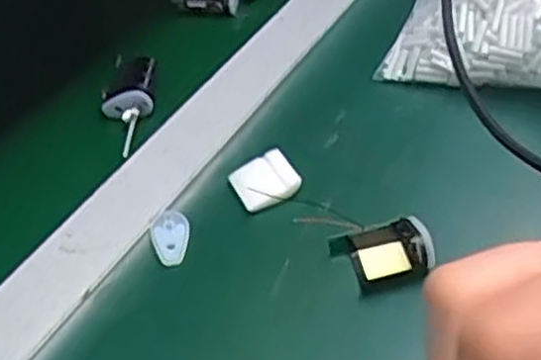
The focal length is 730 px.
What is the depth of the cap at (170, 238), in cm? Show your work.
Endpoints: (170, 210), (170, 267)
Real size ≈ 3.4 cm
Size in the image = 267 - 210 = 57 px
Depth = focal length * real size / size in the image = 730 * 3.4 / 57 = 43.5 cm
